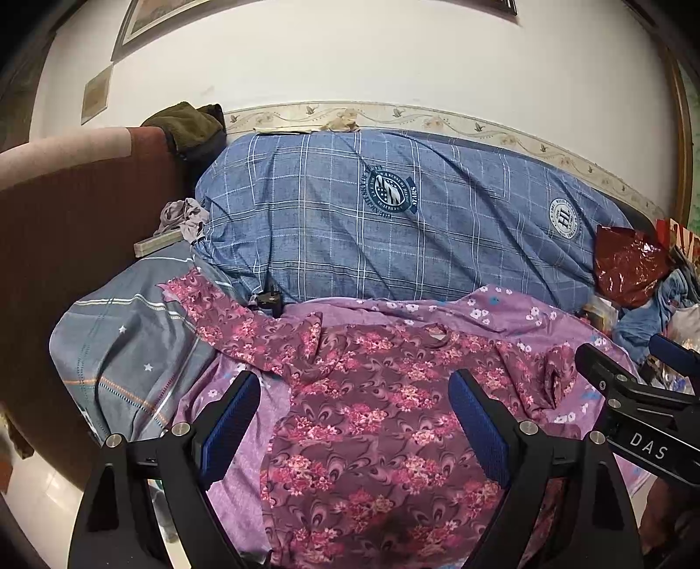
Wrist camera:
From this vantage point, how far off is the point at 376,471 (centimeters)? It's 28.5 cm away.
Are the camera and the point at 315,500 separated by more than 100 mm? yes
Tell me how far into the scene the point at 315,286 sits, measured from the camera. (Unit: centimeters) Around 66.0 cm.
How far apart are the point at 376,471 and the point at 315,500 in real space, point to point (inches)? roughly 3.3 in
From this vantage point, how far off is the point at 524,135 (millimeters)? Estimated at 721 mm.
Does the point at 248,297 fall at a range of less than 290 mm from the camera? no
